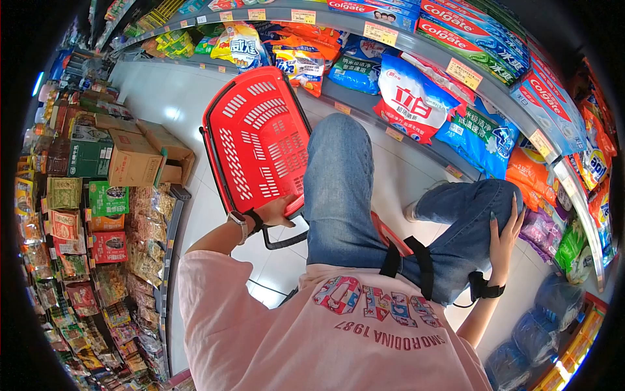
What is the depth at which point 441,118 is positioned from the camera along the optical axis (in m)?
0.45

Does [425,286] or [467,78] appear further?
[425,286]

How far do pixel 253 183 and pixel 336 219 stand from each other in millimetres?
397

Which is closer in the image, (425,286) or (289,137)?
(425,286)

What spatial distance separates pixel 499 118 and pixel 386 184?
0.50 metres

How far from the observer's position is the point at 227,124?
1.984 ft

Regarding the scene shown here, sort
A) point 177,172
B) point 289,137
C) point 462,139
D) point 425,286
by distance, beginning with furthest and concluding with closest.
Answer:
point 177,172 > point 289,137 > point 462,139 > point 425,286

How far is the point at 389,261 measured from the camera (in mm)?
371

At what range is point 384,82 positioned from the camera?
49.5cm

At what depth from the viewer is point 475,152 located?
1.543ft

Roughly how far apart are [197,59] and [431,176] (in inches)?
56.15

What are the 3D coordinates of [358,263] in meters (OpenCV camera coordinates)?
(0.075, 0.123, 0.380)

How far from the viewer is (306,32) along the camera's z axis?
51.6cm

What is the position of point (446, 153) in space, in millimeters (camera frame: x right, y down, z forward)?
(435, -165, 583)

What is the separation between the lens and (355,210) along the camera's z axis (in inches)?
14.78

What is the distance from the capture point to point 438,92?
38.7 cm

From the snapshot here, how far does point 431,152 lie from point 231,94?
711 millimetres

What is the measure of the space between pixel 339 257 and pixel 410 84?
48.6 centimetres

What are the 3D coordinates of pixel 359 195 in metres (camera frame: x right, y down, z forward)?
(0.075, -0.012, 0.383)

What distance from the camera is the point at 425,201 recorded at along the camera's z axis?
1.982 feet

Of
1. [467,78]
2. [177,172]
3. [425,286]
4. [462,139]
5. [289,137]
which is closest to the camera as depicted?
[467,78]

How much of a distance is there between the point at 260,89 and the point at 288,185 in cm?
39.3

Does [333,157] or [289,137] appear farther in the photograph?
[289,137]
